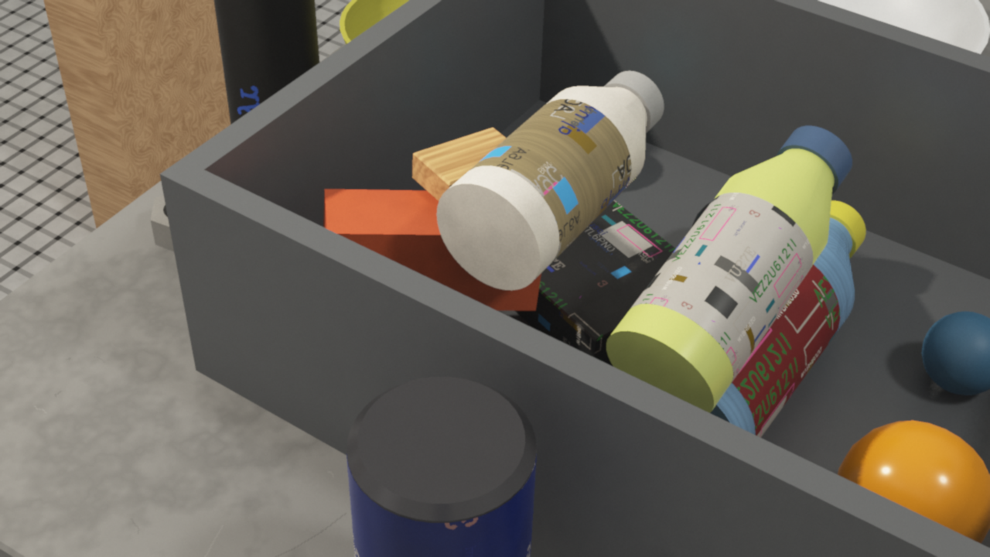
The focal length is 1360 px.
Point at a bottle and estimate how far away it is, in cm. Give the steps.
Position in the image: (733, 272)
Endpoints: (692, 228), (790, 297)
Apparent span = √((790 - 692)² + (297 - 228)²) = 120 px
Physical span ≈ 4.8 cm
Depth = focal length · physical span / apparent span = 1360 · 4.8 / 120 = 54.4 cm
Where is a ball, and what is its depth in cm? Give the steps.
Position in the image: (959, 353)
Endpoints: (955, 312), (955, 393)
Apparent span = 393 - 312 = 81 px
Physical span ≈ 3.8 cm
Depth = focal length · physical span / apparent span = 1360 · 3.8 / 81 = 63.8 cm
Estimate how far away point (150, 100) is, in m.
1.992
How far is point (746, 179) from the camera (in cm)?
56.5
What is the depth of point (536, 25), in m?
0.789
